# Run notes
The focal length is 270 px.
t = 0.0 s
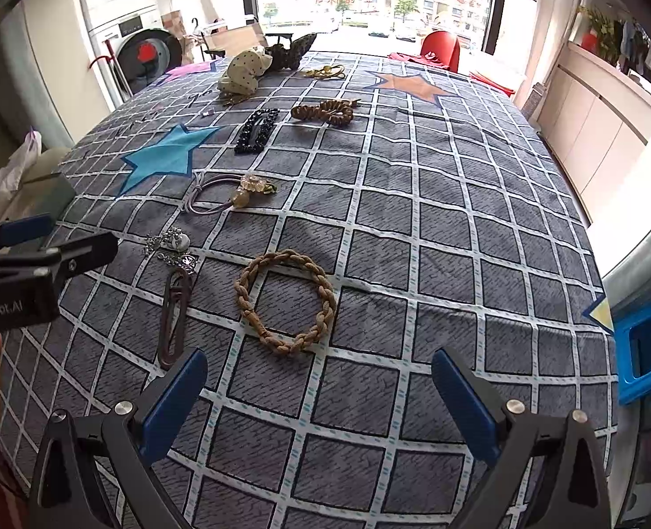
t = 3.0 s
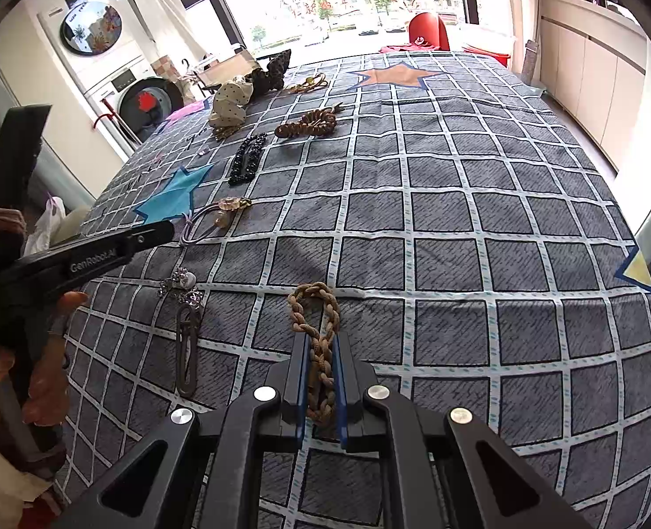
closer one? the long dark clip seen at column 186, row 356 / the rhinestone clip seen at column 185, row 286 The long dark clip.
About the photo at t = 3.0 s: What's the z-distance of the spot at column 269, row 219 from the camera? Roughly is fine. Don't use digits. Nineteen centimetres.
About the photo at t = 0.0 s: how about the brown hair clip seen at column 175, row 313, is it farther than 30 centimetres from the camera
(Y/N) N.
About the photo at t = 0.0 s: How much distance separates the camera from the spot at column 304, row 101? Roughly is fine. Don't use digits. Twenty-eight centimetres.
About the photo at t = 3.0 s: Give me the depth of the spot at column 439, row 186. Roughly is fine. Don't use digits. Seventeen centimetres.
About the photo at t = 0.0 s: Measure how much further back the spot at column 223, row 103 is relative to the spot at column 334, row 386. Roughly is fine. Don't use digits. Seventeen centimetres.
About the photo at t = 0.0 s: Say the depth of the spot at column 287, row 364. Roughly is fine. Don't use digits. Thirteen centimetres.
